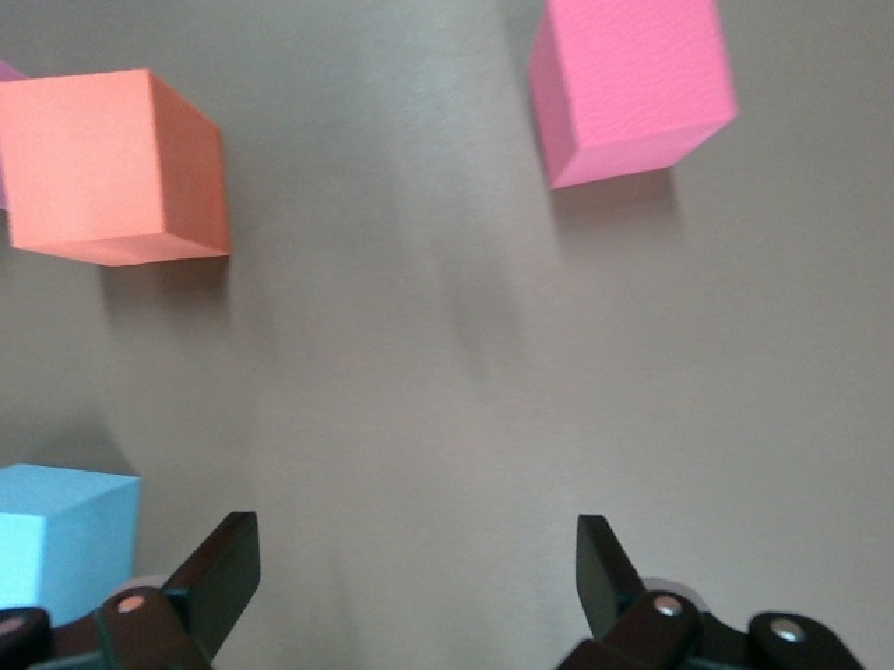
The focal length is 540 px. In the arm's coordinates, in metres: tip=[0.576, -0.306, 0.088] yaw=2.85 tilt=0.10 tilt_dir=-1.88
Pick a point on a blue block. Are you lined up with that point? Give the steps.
Blue block: at (66, 519)
Going straight down, the gripper lands at: (430, 474)
Offset right in the image ≈ -0.144 m
Offset up in the image ≈ -0.006 m
Image right, in the arm's axes = (cos(yaw), sin(yaw)) = (cos(2.85), sin(2.85)) = (-0.958, 0.287)
Image up, in the arm's axes = (-sin(yaw), cos(yaw)) = (-0.287, -0.958)
Move = offset right · image right + offset up · image up = -0.144 · (-0.958, 0.287) + (-0.006) · (-0.287, -0.958) = (0.140, -0.036) m
Target = tip + move = (0.576, -0.306) + (0.140, -0.036) = (0.716, -0.342) m
Distance to move = √(0.140² + (-0.036)²) = 0.145 m
Lined up (within 0.02 m)? 0.145 ≥ 0.02, so no
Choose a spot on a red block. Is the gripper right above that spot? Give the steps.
Red block: at (113, 164)
Going straight down, the gripper lands at: (430, 474)
Offset right in the image ≈ -0.112 m
Offset up in the image ≈ 0.131 m
Image right, in the arm's axes = (cos(yaw), sin(yaw)) = (cos(2.85), sin(2.85)) = (-0.958, 0.287)
Image up, in the arm's axes = (-sin(yaw), cos(yaw)) = (-0.287, -0.958)
Move = offset right · image right + offset up · image up = -0.112 · (-0.958, 0.287) + 0.131 · (-0.287, -0.958) = (0.070, -0.158) m
Target = tip + move = (0.576, -0.306) + (0.070, -0.158) = (0.646, -0.464) m
Distance to move = √(0.070² + (-0.158)²) = 0.173 m
Lined up (within 0.02 m)? 0.173 ≥ 0.02, so no
